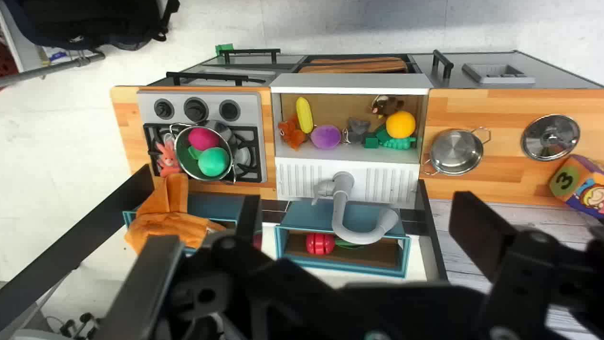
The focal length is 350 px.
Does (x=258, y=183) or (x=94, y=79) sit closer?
(x=258, y=183)

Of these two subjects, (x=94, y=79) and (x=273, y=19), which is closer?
(x=273, y=19)

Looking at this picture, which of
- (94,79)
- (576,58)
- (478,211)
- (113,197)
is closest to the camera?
(478,211)

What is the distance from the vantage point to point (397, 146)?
32.37 inches

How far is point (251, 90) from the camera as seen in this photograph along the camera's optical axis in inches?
30.25

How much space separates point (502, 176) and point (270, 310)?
76.2 centimetres

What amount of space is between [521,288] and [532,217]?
2.544ft

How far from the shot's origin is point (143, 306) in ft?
0.278

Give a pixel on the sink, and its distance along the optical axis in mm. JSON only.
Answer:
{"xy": [350, 82], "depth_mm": 810}

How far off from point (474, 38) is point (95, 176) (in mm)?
1839

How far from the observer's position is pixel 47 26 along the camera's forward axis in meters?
1.111

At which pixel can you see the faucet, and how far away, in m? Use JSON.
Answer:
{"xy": [338, 209], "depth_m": 0.718}

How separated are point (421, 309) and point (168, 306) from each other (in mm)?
65

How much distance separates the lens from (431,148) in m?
0.735

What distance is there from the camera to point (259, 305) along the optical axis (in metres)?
0.094

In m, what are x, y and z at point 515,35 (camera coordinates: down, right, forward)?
(-0.448, 0.712, 1.168)

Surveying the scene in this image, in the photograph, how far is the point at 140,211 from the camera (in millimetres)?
745

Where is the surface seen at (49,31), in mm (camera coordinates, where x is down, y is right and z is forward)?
(-442, -806, 1124)

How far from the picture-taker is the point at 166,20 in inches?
52.63
